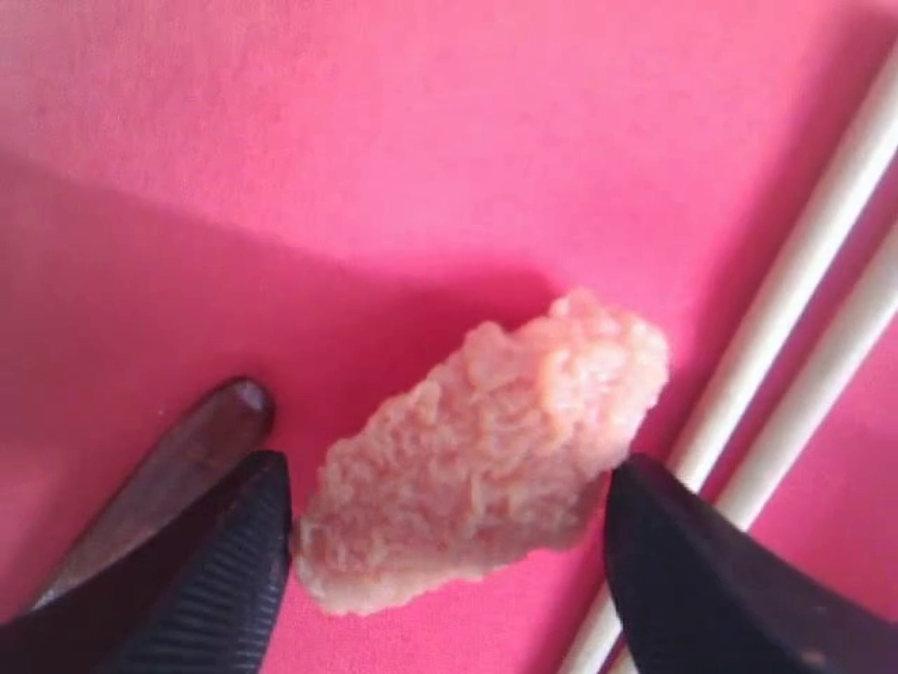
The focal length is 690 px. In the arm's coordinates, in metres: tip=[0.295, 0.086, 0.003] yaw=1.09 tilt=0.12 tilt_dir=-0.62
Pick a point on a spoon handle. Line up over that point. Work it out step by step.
Spoon handle: pixel (170, 479)
Going straight down, the gripper lands at: (455, 503)
Offset right in the image ≈ -0.052 m
Offset up in the image ≈ -0.002 m
Image right, in the arm's axes = (cos(yaw), sin(yaw)) = (cos(1.09), sin(1.09)) = (0.462, 0.887)
Image up, in the arm's axes = (-sin(yaw), cos(yaw)) = (-0.887, 0.462)
Move = offset right · image right + offset up · image up = -0.052 · (0.462, 0.887) + (-0.002) · (-0.887, 0.462) = (-0.022, -0.047) m
Target = tip + move = (0.295, 0.086) + (-0.022, -0.047) = (0.273, 0.039) m
Length of the move = √((-0.022)² + (-0.047)²) = 0.052 m
Lined up to begin with (within 0.02 m)? 0.052 ≥ 0.02, so no
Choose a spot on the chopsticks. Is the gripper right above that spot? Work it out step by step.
Chopsticks: pixel (780, 301)
Going straight down, the gripper lands at: (455, 503)
Offset right in the image ≈ 0.051 m
Offset up in the image ≈ 0.037 m
Image right, in the arm's axes = (cos(yaw), sin(yaw)) = (cos(1.09), sin(1.09)) = (0.462, 0.887)
Image up, in the arm's axes = (-sin(yaw), cos(yaw)) = (-0.887, 0.462)
Move = offset right · image right + offset up · image up = 0.051 · (0.462, 0.887) + 0.037 · (-0.887, 0.462) = (-0.009, 0.062) m
Target = tip + move = (0.295, 0.086) + (-0.009, 0.062) = (0.286, 0.148) m
Length of the move = √((-0.009)² + 0.062²) = 0.063 m
Lined up (within 0.02 m)? 0.063 ≥ 0.02, so no
